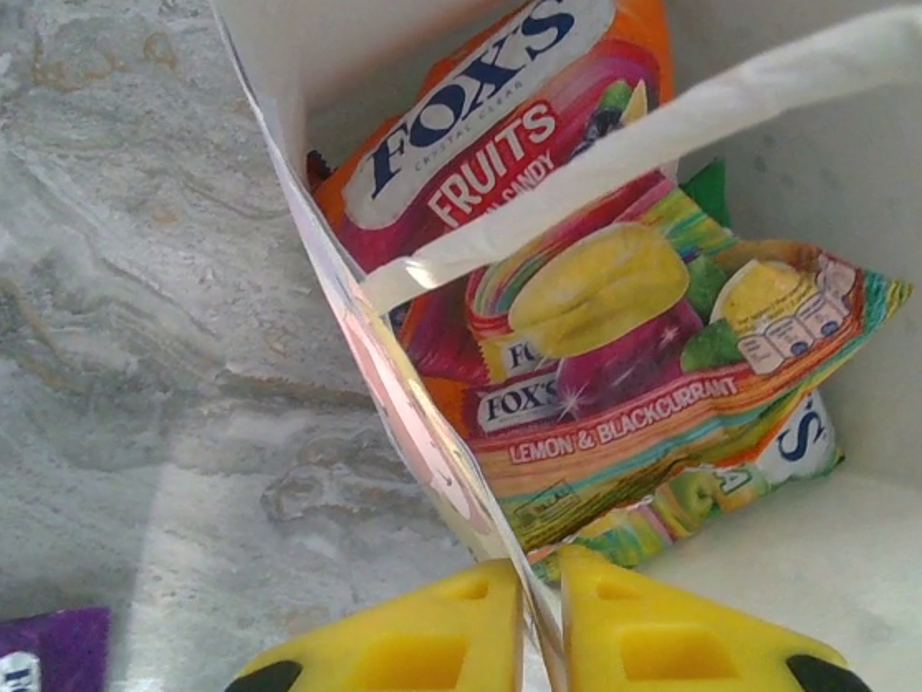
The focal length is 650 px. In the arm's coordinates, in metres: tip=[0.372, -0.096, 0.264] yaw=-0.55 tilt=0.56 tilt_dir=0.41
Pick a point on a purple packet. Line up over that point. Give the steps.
Purple packet: pixel (48, 659)
Spot straight below the gripper: (370, 420)
Offset right in the picture ≈ -0.131 m
Offset up in the picture ≈ -0.091 m
Picture right, in the arm's axes = (cos(yaw), sin(yaw)) = (cos(-0.55), sin(-0.55)) = (0.853, -0.523)
Picture up, in the arm's axes = (-sin(yaw), cos(yaw)) = (0.523, 0.853)
Move = offset right × picture right + offset up × picture up = -0.131 × (0.853, -0.523) + (-0.091) × (0.523, 0.853) = (-0.159, -0.009) m
Goal = tip + move = (0.372, -0.096) + (-0.159, -0.009) = (0.213, -0.105) m
Distance to move = √((-0.159)² + (-0.009)²) = 0.159 m
Lined up before moving (within 0.02 m)? 0.159 ≥ 0.02, so no
